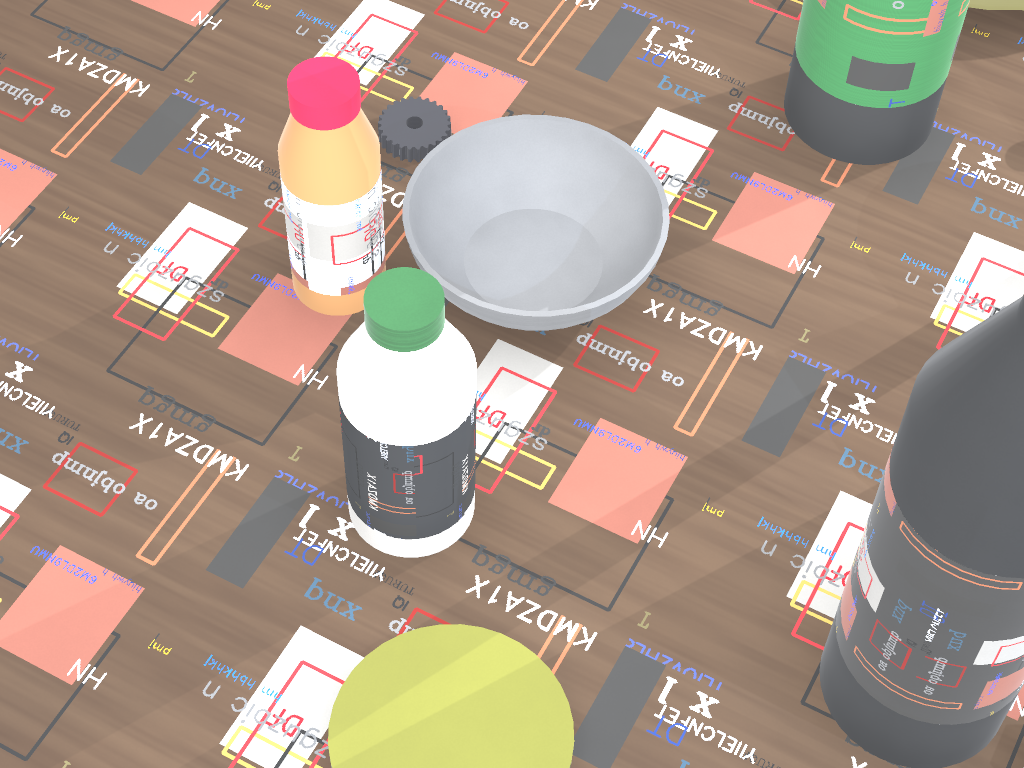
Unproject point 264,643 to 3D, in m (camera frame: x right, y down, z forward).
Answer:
(-0.101, 0.106, 0.753)

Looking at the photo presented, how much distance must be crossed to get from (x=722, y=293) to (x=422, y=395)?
22.2 centimetres

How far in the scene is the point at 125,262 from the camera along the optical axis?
34.23 inches

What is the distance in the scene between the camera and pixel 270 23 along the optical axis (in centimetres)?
96.6

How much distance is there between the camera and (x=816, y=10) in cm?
86.7

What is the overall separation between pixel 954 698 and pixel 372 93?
438mm

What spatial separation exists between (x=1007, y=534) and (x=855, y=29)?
339 millimetres

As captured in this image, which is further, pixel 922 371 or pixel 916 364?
pixel 916 364

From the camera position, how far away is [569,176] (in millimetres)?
887

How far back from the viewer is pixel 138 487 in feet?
2.612

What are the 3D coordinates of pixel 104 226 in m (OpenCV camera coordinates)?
(-0.195, -0.075, 0.882)

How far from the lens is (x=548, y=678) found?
2.437 feet

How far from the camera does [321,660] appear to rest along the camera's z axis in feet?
2.459

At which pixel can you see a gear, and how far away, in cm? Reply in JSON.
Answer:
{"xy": [413, 128], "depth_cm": 92.4}

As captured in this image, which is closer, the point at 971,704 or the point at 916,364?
the point at 971,704

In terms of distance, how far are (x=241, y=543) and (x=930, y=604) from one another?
0.297 metres

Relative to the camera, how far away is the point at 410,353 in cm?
68.6

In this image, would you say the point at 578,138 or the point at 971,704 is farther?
the point at 578,138

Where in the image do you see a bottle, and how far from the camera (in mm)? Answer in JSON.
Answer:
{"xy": [408, 418], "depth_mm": 698}
